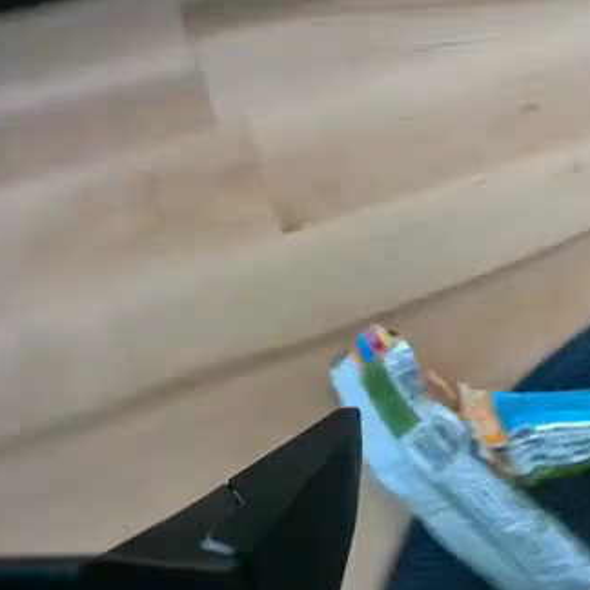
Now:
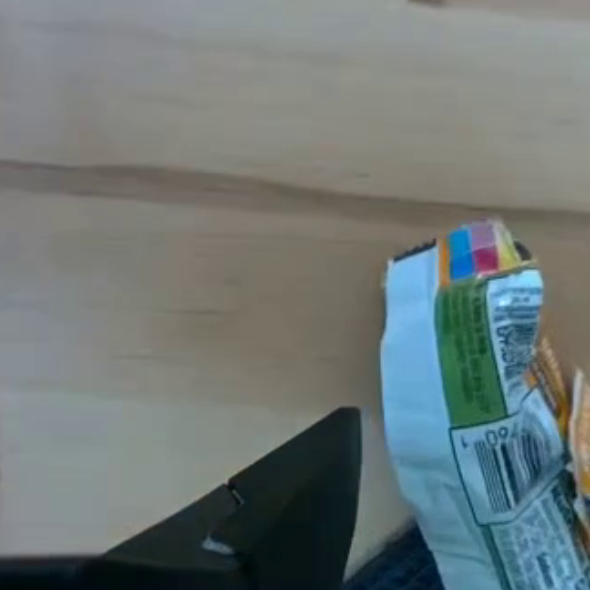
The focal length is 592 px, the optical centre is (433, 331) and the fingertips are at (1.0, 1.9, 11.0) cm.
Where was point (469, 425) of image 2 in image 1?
[405, 434]
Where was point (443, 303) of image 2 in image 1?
[365, 378]
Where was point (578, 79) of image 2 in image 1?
[387, 233]
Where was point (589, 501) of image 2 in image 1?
[491, 449]
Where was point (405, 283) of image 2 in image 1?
[343, 377]
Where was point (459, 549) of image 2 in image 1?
[433, 506]
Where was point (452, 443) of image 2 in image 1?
[401, 448]
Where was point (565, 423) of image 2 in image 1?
[462, 413]
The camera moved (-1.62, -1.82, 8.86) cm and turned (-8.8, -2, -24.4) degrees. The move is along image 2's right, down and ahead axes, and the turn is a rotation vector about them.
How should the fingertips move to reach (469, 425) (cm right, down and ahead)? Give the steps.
Same point in image 1: (405, 434)
Lens distortion: small
Corrected for the turn = (405, 434) rotated by (8.8, 2, 24.4) degrees = (405, 329)
Disparity in y = 329 - 425 = -96 px
Pixels from centre = 329 - 331 = -2 px
Depth = (focal length * move down - pixels from centre * move ahead) / disparity = (592 * (-1.82) - (-2) * 8.86) / (-96) = (-1077.44 - (-17.72)) / (-96) = -1059.72 / (-96) = 11.0 cm
Right of the camera = (x - centre x) * depth / focal length = (469 - 433) * 11.0 / 592 = 0.7 cm
Down from the camera = (y - centre y) * depth / focal length = (425 - 331) * 11.0 / 592 = 1.7 cm
Offset = (right, down, depth) - fingertips = (0.7, 1.7, 11.0) - (1.0, 1.9, 11.0) = (-0.3, -0.2, 0.0) cm
Between the fingers? yes
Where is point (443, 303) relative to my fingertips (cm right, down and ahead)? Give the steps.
Same point in image 1: (365, 378)
Lens distortion: small
Corrected for the turn = (365, 378) rotated by (8.8, 2, 24.4) degrees = (391, 262)
Disparity in x = 391 - 443 = -52 px
Pixels from centre = 391 - 433 = -42 px
Depth = (focal length * move right - pixels from centre * move ahead) / disparity = (592 * (-1.62) - (-42) * 8.86) / (-52) = (-959.04 - (-372.12)) / (-52) = -586.92 / (-52) = 11.3 cm
Right of the camera = (x - centre x) * depth / focal length = (443 - 433) * 11.3 / 592 = 0.2 cm
Down from the camera = (y - centre y) * depth / focal length = (303 - 331) * 11.3 / 592 = -0.5 cm
Offset = (right, down, depth) - fingertips = (0.2, -0.5, 11.3) - (1.0, 1.9, 11.0) = (-0.8, -2.4, 0.3) cm
Between the fingers? no
